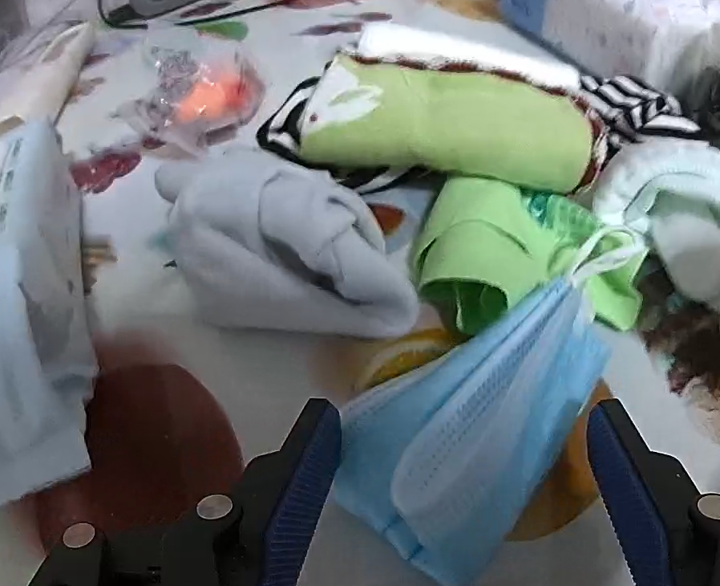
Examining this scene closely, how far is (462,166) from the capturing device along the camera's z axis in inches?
6.64

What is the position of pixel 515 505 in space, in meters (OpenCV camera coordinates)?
(0.034, 0.050, 0.103)

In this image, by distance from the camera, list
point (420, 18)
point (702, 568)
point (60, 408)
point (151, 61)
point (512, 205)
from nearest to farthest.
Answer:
point (702, 568), point (60, 408), point (512, 205), point (151, 61), point (420, 18)

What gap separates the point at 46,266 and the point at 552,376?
15.1 centimetres

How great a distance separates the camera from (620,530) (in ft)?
0.27

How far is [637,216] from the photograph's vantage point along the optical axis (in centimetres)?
15.8

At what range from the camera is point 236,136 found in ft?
0.78

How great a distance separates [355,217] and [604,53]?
7.77 inches

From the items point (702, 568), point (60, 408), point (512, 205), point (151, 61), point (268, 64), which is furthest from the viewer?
point (268, 64)

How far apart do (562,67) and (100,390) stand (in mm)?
229

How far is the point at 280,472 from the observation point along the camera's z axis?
0.09 meters

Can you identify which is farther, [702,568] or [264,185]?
[264,185]

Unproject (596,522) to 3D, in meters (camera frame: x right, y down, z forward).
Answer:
(0.062, 0.064, 0.114)

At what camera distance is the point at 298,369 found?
15.5 cm

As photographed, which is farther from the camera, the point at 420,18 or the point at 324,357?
the point at 420,18

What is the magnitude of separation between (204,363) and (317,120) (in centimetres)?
9.4

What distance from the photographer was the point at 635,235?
0.515 ft

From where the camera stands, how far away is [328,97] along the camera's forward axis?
0.18 m

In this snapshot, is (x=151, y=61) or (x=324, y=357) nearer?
(x=324, y=357)

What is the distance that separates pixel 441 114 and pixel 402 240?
0.05 m

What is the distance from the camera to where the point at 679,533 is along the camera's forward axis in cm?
6.1

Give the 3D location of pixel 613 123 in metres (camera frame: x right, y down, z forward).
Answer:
(0.113, -0.078, 0.194)

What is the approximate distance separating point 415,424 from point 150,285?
0.13 m
